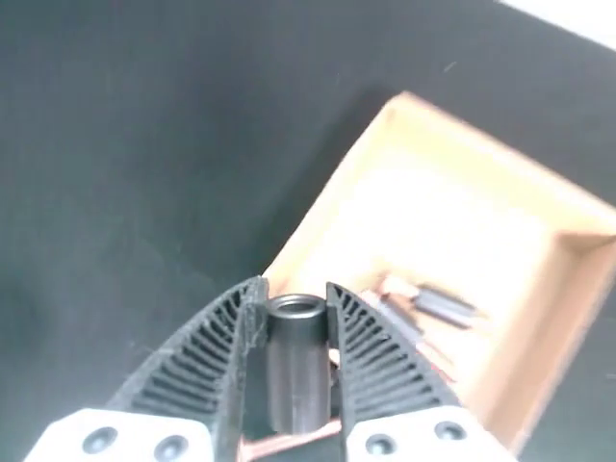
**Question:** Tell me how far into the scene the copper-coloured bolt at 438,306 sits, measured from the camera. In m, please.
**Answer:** about 0.276 m

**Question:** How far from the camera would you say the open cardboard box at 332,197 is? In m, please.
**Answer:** about 0.275 m

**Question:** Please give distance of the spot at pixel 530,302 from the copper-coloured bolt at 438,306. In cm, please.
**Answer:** about 5.8 cm

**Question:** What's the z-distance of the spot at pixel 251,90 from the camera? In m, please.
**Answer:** about 0.326 m

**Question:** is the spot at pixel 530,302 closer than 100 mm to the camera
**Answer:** nope

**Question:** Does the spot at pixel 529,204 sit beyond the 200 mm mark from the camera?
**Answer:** yep

